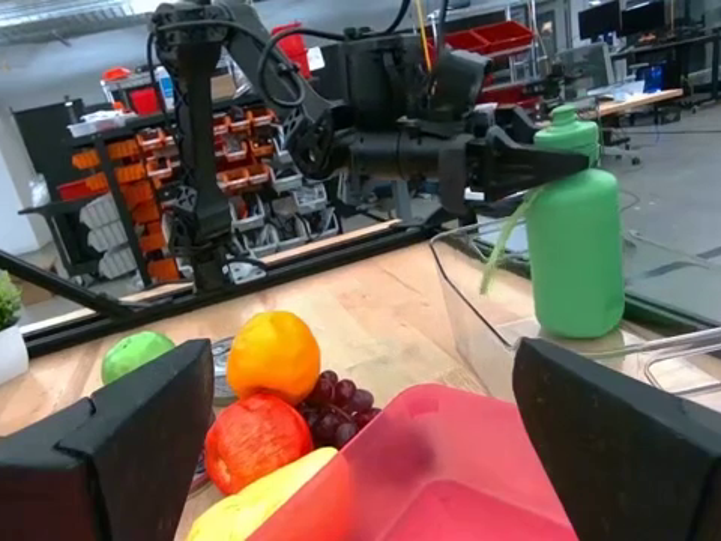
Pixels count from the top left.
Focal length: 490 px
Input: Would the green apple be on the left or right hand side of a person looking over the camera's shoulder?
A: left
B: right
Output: A: left
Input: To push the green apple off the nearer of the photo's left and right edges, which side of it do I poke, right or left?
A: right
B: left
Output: A: right
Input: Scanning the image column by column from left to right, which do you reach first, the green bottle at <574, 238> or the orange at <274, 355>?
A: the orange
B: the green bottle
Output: A: the orange
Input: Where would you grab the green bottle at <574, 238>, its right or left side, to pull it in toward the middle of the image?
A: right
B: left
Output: B: left
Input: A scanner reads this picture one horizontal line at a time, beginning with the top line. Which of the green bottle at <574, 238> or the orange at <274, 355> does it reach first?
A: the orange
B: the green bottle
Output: B: the green bottle
